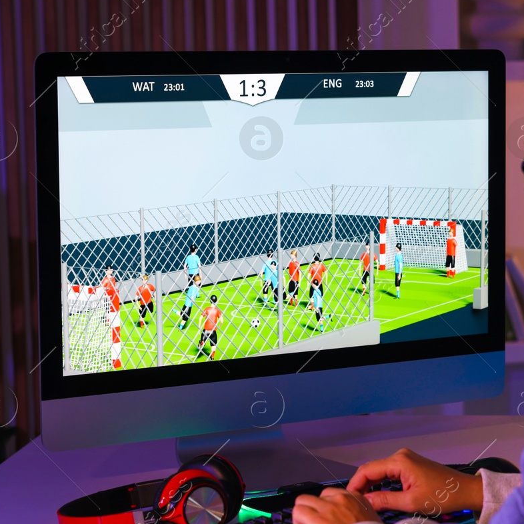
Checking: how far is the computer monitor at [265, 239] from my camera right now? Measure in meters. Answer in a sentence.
The computer monitor at [265, 239] sits about 1.73 metres away.
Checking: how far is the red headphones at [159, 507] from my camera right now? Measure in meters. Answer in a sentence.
The red headphones at [159, 507] sits about 1.50 metres away.
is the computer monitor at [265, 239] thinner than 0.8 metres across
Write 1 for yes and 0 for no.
1
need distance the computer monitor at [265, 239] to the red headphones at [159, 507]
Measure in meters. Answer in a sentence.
I'd say 0.39 metres.
